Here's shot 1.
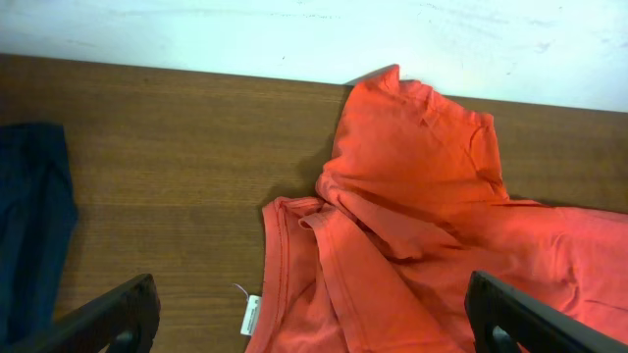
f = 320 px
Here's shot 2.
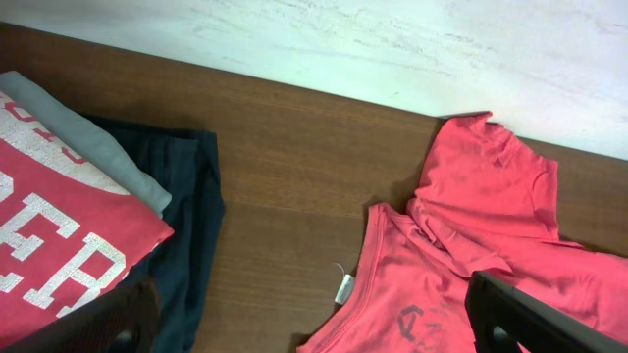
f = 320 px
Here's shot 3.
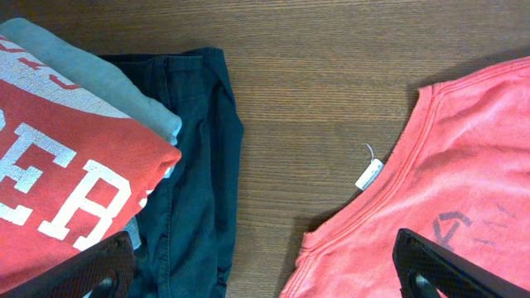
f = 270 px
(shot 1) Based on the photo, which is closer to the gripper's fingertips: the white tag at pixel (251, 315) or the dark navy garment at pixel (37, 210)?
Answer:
The white tag
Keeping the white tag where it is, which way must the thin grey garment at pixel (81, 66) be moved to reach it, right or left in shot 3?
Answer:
Right
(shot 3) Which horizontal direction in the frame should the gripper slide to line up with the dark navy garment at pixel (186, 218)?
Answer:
Left
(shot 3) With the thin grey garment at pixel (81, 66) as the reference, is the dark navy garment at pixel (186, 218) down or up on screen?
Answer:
Down
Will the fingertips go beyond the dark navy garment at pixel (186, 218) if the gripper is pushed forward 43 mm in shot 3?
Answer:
No
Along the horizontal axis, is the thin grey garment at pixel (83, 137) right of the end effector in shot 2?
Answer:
No
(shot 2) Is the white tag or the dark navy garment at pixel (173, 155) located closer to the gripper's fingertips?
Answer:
The dark navy garment
